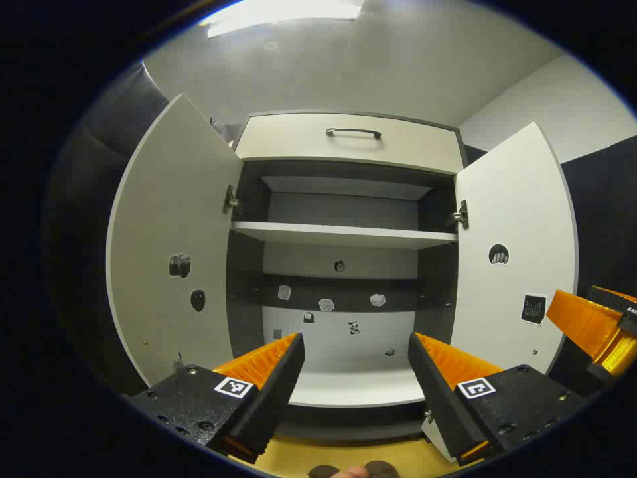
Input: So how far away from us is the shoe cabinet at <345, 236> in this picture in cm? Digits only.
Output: 44.9
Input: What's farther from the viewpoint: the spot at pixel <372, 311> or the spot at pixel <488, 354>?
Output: spot at pixel <372, 311>
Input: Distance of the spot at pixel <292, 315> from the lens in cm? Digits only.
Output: 61.9
